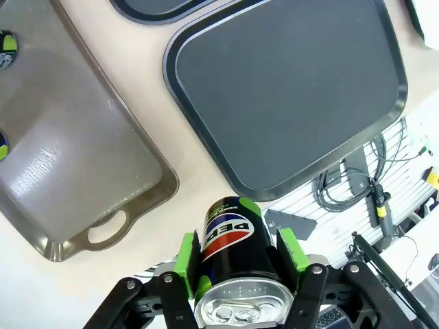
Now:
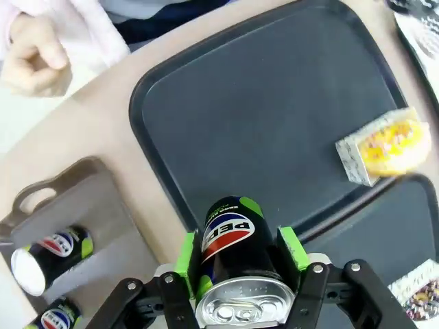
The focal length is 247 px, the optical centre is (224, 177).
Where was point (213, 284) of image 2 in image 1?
moved
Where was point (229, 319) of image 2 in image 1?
moved
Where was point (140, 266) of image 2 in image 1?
[61, 53]
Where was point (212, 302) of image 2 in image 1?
moved
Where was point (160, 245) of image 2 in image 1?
[82, 24]
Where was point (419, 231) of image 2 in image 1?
[373, 29]
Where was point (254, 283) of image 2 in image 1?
moved
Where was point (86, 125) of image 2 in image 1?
out of view
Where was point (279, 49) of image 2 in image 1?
out of view
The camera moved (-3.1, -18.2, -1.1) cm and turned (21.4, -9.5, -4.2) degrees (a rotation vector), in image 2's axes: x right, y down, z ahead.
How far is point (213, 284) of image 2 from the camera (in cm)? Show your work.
In image 1: it moved, so can't triangulate
Depth by eye ≈ 9.9 cm
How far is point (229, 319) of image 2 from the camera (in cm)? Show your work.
In image 1: it moved, so can't triangulate
Depth by eye ≈ 9.7 cm
